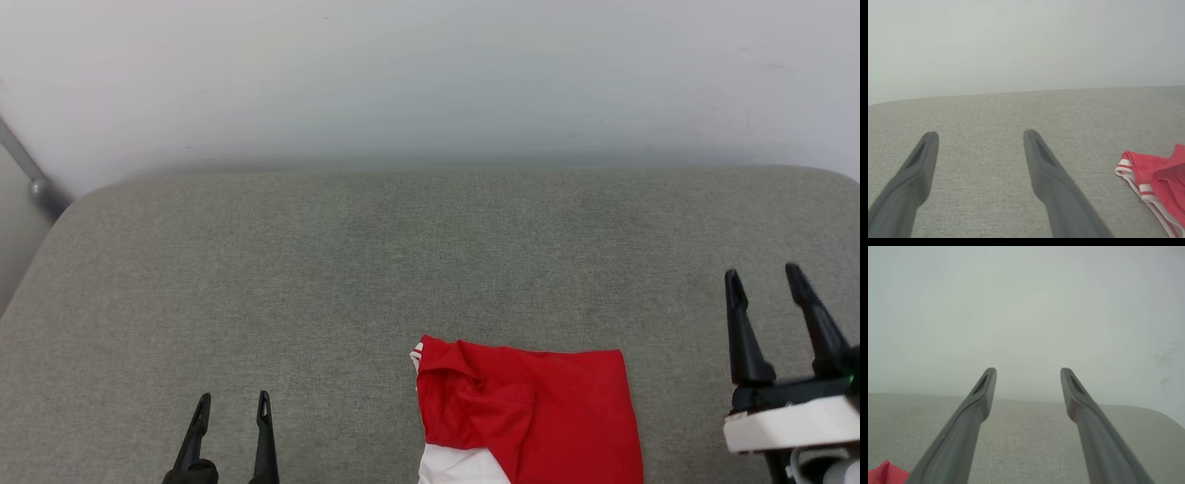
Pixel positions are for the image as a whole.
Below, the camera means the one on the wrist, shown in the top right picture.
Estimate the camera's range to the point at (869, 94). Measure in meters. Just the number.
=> 0.645
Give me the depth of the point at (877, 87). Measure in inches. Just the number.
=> 25.1
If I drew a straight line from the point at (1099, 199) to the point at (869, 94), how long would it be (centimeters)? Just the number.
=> 74.5
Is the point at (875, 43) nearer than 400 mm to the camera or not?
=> No.
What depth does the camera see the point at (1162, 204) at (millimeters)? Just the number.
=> 220
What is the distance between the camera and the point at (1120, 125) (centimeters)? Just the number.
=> 35.6
